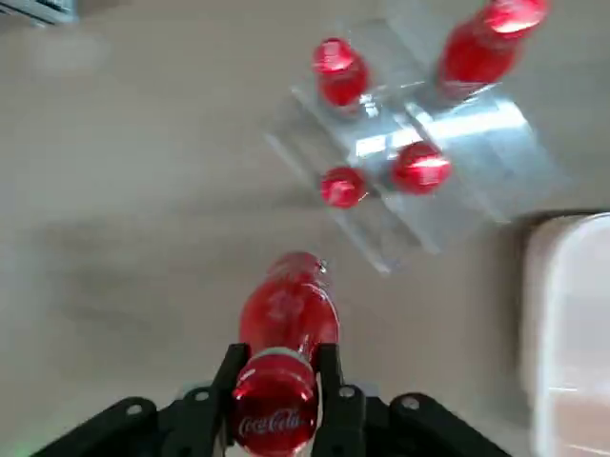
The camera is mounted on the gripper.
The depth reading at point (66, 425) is 32 inches.
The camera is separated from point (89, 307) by 28 inches.
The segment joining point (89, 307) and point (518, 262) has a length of 30 inches.
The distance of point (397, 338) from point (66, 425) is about 29 inches.
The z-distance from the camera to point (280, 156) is 23 inches.
